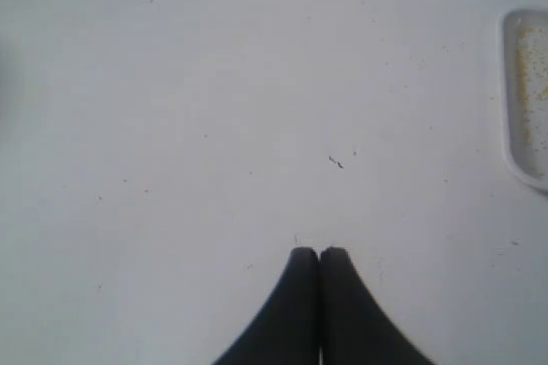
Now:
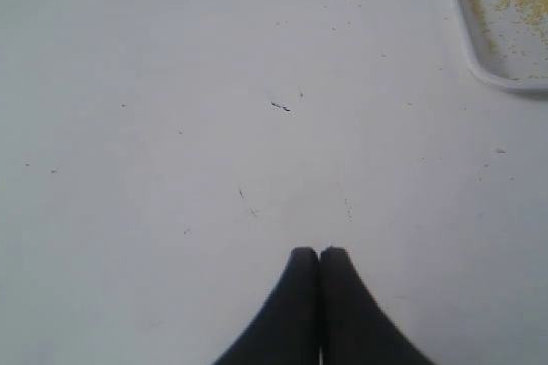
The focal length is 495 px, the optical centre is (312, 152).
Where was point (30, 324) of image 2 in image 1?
[125, 324]
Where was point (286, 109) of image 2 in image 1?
[340, 165]
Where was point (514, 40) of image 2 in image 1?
[547, 134]
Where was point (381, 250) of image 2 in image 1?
[402, 315]
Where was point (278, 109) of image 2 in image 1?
[333, 164]
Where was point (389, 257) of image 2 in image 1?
[407, 323]
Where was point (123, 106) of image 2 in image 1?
[203, 136]
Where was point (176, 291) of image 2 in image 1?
[237, 319]
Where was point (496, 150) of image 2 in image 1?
[510, 242]
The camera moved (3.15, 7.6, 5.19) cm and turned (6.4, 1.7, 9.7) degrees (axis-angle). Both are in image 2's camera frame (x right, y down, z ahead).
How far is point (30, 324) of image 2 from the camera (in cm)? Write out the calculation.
Same point in image 1: (125, 324)
Lens distortion: small
Corrected for the turn = (125, 324) rotated by (-6.4, -1.7, -9.7) degrees = (137, 424)
Shift in x = 137 − 30 = 107 px
Pixels from centre = 137 − 312 = -175 px
Depth = (focal length × move right − pixels from centre × move ahead) ÷ shift = (495 × 3.15 − (-175) × 5.19) ÷ 107 = (1559.25 − (-908.25)) ÷ 107 = 2467.5 ÷ 107 = 23.1 cm
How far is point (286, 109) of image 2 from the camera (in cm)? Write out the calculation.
Same point in image 1: (340, 165)
Lens distortion: small
Corrected for the turn = (340, 165) rotated by (-6.4, -1.7, -9.7) degrees = (332, 217)
Shift in y = 217 − 109 = 108 px
Pixels from centre = 217 − 152 = 65 px
Depth = (focal length × move down − pixels from centre × move ahead) ÷ shift = (495 × 7.6 − 65 × 5.19) ÷ 108 = (3762 − 337.35) ÷ 108 = 3424.65 ÷ 108 = 31.7 cm
